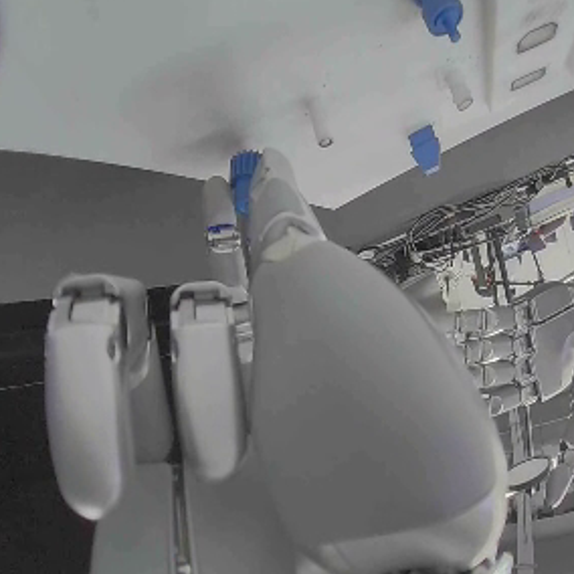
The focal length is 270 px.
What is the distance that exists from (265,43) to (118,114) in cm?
6.2

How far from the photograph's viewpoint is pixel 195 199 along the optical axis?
0.586 ft

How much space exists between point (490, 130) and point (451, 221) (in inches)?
14.86

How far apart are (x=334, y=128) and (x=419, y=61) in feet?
0.185

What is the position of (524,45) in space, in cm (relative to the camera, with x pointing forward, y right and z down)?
(7.6, 11.2, -9.3)

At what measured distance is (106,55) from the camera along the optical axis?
6.5 cm

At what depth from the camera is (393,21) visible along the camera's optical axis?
0.078 metres

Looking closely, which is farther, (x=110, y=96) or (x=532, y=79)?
(x=532, y=79)

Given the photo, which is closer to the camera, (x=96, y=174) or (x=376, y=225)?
(x=96, y=174)

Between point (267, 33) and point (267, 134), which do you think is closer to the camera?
point (267, 33)

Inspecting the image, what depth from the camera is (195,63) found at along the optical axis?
81 millimetres

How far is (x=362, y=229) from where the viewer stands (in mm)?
430

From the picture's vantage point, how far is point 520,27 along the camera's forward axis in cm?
6.7

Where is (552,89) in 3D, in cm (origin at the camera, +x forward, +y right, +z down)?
(11.8, 19.8, -11.8)

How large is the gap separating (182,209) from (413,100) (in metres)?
0.163

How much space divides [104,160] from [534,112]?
0.325 metres

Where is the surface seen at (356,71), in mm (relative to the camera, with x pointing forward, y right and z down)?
(103, 29, -77)

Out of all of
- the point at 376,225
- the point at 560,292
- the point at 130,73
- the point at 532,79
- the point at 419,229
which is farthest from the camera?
the point at 419,229

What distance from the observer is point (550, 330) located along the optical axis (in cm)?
17.5

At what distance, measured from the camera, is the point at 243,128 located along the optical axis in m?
0.123

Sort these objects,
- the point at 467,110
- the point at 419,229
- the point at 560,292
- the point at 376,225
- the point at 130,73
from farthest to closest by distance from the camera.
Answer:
1. the point at 419,229
2. the point at 376,225
3. the point at 560,292
4. the point at 467,110
5. the point at 130,73

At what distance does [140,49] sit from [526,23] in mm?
154

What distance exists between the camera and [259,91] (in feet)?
0.340
